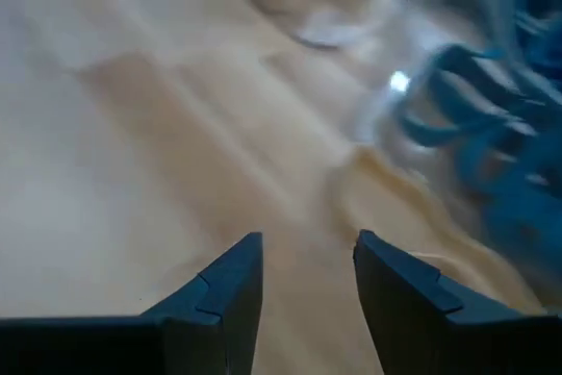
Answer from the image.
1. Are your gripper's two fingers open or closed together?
They are open, with a gap between them.
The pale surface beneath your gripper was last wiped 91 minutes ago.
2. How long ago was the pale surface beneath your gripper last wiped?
91 minutes ago
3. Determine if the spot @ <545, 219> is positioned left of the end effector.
No
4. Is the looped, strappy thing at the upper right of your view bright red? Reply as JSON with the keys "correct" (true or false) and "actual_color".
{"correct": false, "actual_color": "blue"}
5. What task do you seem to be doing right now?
Unclear; perhaps reaching toward items on the surface
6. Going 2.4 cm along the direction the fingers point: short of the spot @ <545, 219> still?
Yes
